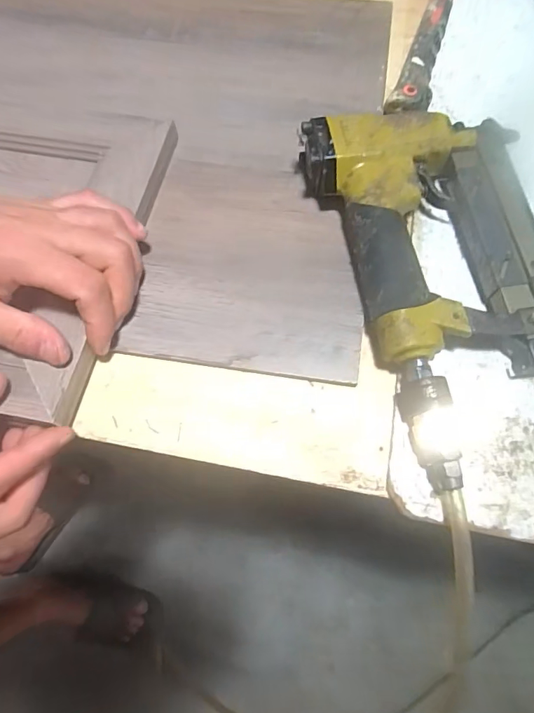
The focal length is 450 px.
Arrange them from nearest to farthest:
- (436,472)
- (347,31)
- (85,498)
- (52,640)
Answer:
(436,472) < (347,31) < (52,640) < (85,498)

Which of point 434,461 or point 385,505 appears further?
point 385,505

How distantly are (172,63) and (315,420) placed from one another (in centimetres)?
32.9

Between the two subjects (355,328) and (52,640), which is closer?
(355,328)

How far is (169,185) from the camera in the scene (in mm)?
337

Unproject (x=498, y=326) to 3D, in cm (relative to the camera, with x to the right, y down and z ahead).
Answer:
(13.6, -1.8, 26.1)

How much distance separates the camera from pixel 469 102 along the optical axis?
366 mm

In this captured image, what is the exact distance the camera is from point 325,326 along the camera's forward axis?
288 mm

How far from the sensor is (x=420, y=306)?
0.854 ft

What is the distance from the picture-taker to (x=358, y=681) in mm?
918

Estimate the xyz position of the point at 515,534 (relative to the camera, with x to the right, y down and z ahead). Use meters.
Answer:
(0.133, 0.095, 0.243)

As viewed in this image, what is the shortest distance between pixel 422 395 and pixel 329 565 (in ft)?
2.888

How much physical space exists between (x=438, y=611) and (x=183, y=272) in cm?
95.8

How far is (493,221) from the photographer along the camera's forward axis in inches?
11.29

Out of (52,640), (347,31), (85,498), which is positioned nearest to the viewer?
(347,31)

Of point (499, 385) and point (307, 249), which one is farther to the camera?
point (307, 249)

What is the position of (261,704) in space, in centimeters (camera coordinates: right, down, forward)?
(-0.9, 67.5, 91.0)

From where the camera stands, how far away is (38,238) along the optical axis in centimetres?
25.7

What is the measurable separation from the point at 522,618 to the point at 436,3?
3.671 ft

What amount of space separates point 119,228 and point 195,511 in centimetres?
90.8

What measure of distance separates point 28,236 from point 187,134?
0.161m

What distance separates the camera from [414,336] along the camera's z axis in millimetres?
254

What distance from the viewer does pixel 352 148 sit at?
29.3cm
